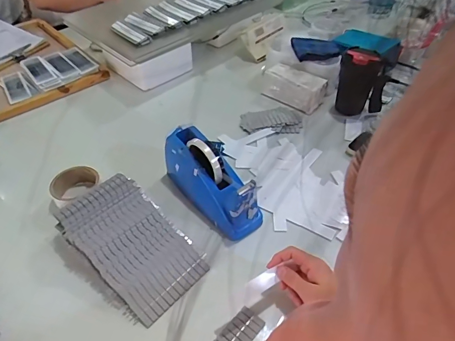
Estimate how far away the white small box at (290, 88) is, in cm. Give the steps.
Opposite edges: (265, 73), (325, 95)
Actual span: about 15.8 cm
Span in pixels = sqrt((325 - 265)^2 + (95 - 73)^2) = 64 px
Focal length: about 360 px
Distance = focal length * actual span / span in pixels = 360 * 15.8 / 64 = 88.9 cm
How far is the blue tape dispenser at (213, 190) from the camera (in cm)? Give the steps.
Opposite edges: (171, 133), (256, 229)
Actual span: about 22.5 cm
Span in pixels = sqrt((256 - 171)^2 + (229 - 133)^2) = 128 px
Distance = focal length * actual span / span in pixels = 360 * 22.5 / 128 = 63.3 cm
